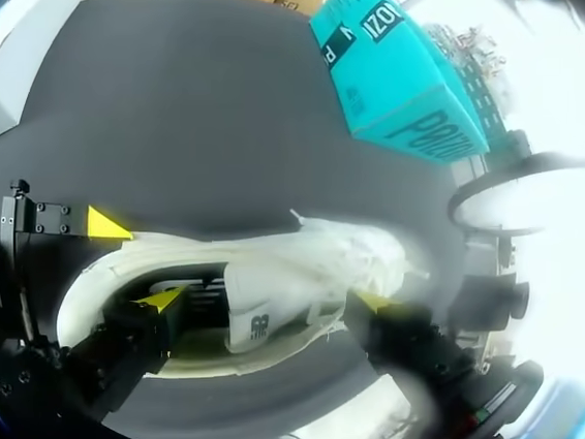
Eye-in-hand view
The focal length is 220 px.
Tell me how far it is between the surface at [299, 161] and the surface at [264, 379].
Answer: 23.7 centimetres
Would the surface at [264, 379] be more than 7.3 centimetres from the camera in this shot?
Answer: yes
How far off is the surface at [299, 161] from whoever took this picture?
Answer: 23.4 centimetres
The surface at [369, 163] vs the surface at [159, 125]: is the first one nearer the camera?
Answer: no
